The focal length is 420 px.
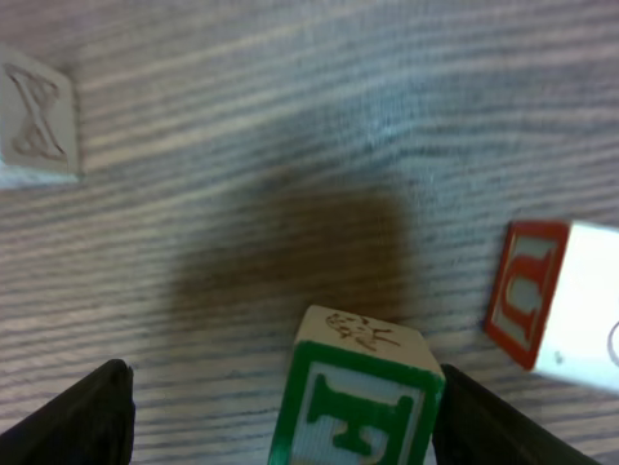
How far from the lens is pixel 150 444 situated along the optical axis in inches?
4.77

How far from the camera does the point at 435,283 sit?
0.112 metres

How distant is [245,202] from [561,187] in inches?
3.22

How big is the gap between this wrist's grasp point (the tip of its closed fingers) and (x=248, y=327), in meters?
0.026

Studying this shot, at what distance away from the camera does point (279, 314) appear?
116mm

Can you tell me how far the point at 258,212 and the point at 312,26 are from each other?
0.052 meters

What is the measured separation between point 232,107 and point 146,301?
6.0cm

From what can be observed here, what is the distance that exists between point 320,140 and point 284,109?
0.51 inches

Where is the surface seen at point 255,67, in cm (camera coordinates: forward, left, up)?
(11.3, 1.5, 4.5)

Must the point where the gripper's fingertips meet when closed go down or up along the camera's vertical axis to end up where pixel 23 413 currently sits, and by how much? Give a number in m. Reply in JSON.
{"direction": "down", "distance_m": 0.022}

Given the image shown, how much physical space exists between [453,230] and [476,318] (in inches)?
0.94

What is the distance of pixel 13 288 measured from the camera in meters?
0.123

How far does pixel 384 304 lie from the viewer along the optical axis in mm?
113

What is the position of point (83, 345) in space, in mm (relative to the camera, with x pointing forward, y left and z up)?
(121, 68, -34)

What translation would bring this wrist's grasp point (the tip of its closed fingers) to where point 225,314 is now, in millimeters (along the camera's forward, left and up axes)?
(22, 19, 11)

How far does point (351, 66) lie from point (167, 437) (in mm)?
117

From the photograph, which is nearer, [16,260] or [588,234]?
[588,234]

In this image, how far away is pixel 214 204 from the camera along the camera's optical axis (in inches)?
4.57

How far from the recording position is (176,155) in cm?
11.6

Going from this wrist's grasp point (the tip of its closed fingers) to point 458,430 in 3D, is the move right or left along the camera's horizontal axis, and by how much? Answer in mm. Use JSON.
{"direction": "right", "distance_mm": 33}

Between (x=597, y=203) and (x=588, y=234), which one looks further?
(x=597, y=203)

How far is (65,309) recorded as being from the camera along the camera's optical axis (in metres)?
0.121

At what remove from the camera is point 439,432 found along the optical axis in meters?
0.091

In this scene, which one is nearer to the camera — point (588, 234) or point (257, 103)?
point (588, 234)

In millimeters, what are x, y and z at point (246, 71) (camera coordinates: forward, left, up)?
(113, 17, 44)
